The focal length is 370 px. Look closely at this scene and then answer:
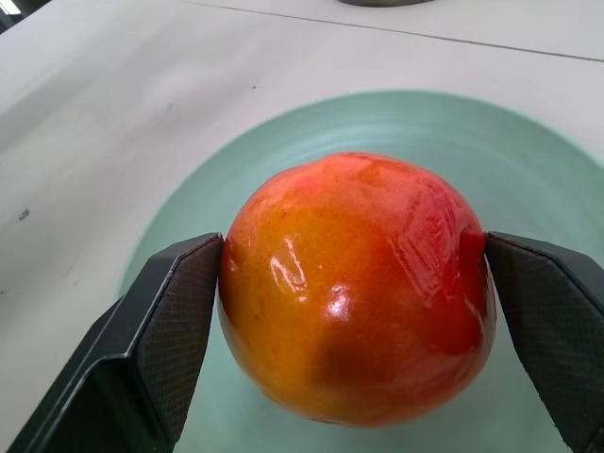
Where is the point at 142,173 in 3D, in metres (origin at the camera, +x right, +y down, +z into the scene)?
(-0.105, -0.035, 0.250)

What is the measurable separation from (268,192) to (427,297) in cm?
4.4

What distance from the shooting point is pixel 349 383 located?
0.241ft

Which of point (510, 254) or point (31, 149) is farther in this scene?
point (31, 149)

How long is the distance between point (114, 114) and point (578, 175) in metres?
0.32

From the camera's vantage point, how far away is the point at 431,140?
17.8 cm

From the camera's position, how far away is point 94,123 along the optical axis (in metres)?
0.31

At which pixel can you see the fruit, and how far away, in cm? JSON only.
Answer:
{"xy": [356, 287], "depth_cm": 7.4}

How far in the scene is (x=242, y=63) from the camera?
0.961ft

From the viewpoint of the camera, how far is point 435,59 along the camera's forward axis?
0.24m

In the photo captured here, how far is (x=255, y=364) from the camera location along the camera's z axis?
84mm

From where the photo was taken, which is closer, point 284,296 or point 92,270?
point 284,296

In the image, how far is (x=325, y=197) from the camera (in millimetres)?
84

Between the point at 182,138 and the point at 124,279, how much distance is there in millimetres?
125

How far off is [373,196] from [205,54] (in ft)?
0.95

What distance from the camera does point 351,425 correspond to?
80mm

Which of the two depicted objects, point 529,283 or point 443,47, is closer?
point 529,283

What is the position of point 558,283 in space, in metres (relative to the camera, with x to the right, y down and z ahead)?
(0.050, 0.011, 0.070)
